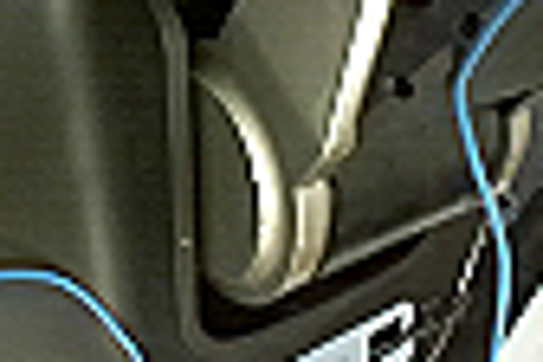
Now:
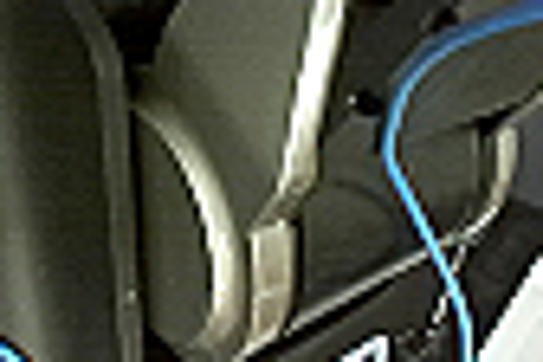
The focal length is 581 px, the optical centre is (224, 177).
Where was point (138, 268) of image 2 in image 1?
[195, 215]
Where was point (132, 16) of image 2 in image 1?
[187, 1]
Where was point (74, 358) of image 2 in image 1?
[135, 299]
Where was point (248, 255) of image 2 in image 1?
[293, 209]
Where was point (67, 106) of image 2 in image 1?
[138, 76]
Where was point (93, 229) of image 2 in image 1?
[157, 183]
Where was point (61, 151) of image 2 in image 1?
[131, 115]
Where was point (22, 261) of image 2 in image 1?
[94, 212]
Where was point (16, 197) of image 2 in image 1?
[91, 155]
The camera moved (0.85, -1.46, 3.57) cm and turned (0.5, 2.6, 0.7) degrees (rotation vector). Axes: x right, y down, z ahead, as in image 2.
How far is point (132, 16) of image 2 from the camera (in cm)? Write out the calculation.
In image 1: (187, 1)
Lens distortion: small
Without the rotation = (187, 1) rotated by (-0.5, -2.6, -0.7) degrees = (158, 6)
Shift in x = 158 - 132 = 26 px
Pixels from centre = 158 - 224 = -66 px
Depth = (focal length * move right - pixels from centre * move ahead) / shift = (581 * 0.85 - (-66) * 3.57) / 26 = (493.85 - (-235.62)) / 26 = 729.47 / 26 = 28.1 cm
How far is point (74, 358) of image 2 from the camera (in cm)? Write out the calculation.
In image 1: (135, 299)
Lens distortion: small
Without the rotation = (135, 299) rotated by (-0.5, -2.6, -0.7) degrees = (109, 307)
Shift in y = 307 - 358 = -51 px
Pixels from centre = 307 - 177 = 130 px
Depth = (focal length * move down - pixels from centre * move ahead) / shift = (581 * (-1.46) - 130 * 3.57) / (-51) = (-848.26 - 464.1) / (-51) = -1312.36 / (-51) = 25.7 cm
